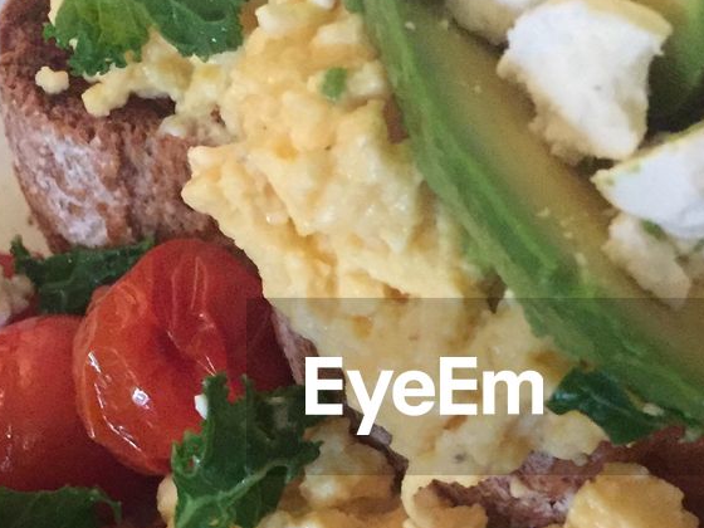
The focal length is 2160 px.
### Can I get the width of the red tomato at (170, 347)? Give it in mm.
24 mm

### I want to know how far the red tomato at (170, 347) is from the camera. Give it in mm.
304 mm

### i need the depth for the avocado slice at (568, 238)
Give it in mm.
231 mm

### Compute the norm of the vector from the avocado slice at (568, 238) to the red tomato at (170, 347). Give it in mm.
90 mm

